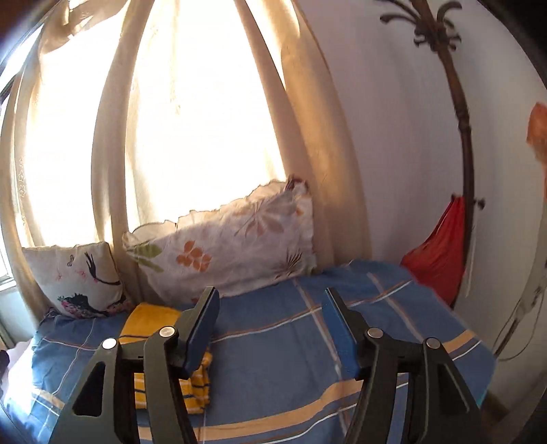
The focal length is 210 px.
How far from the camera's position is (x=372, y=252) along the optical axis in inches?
24.62

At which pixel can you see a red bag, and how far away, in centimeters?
[441, 253], 47.8 centimeters

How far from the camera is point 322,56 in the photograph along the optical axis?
1.354 ft

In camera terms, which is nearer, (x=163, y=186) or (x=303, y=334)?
(x=303, y=334)

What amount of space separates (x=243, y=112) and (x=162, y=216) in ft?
1.103

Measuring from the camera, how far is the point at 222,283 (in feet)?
1.715

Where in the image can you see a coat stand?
[468, 159]

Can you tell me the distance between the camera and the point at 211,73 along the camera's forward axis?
41.6cm

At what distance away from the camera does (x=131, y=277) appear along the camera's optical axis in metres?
0.522

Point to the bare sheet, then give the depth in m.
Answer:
(291, 359), 0.318 m

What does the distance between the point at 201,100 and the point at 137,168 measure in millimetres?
236

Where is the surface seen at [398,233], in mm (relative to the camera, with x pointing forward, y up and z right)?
(629, 1, 444)

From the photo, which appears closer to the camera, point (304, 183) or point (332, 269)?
point (304, 183)

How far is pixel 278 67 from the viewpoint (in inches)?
17.31

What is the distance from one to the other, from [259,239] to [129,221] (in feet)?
1.157

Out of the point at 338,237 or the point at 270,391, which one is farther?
the point at 338,237

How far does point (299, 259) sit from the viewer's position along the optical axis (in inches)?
22.08

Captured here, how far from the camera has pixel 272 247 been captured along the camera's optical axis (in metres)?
0.511

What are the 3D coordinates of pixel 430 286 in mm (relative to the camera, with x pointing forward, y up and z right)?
(460, -152, 462)

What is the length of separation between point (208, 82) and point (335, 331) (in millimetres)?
582
